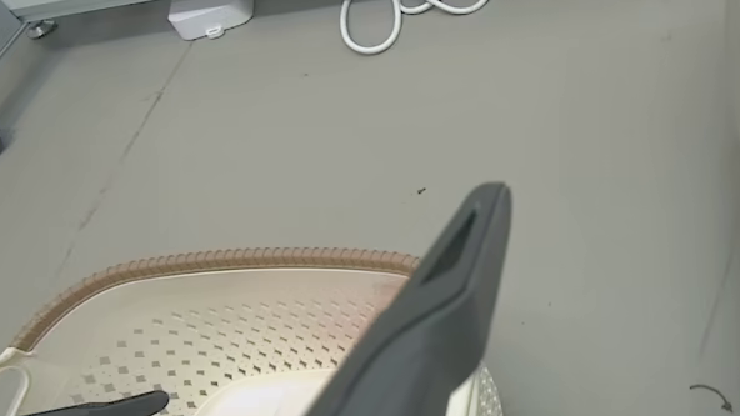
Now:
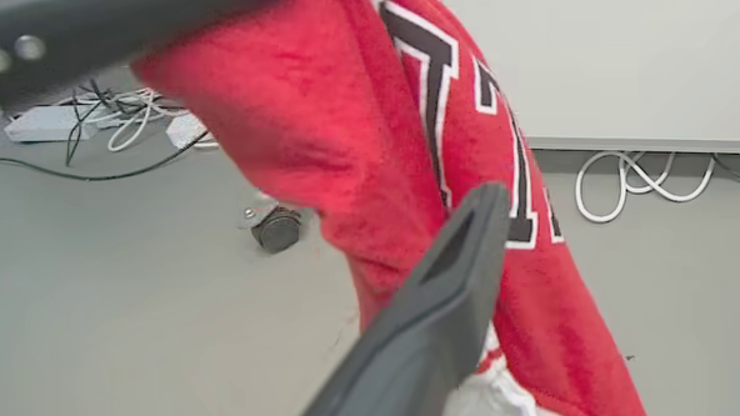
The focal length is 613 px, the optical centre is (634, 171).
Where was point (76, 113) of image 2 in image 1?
out of view
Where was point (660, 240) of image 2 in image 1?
[446, 60]
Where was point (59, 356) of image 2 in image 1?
out of view
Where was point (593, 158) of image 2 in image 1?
out of view
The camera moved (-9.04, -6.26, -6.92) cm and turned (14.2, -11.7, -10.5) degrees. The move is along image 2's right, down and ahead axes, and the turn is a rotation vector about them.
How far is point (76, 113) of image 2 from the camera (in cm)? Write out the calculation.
In image 1: out of view, so can't triangulate
Depth ≈ 127.7 cm
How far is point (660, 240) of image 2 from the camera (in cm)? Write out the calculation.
In image 1: (446, 60)
Lens distortion: small
Without the rotation = (446, 60) rotated by (-14.2, 11.7, 10.5) degrees = (587, 195)
Shift in x = 587 − 660 = -73 px
Pixels from centre = 587 − 634 = -47 px
Depth = (focal length × move right − pixels from centre × move ahead) ÷ shift = (613 × (-9.04) − (-47) × (-6.92)) ÷ (-73) = (-5541.52 − 325.24) ÷ (-73) = -5866.76 ÷ (-73) = 80.4 cm
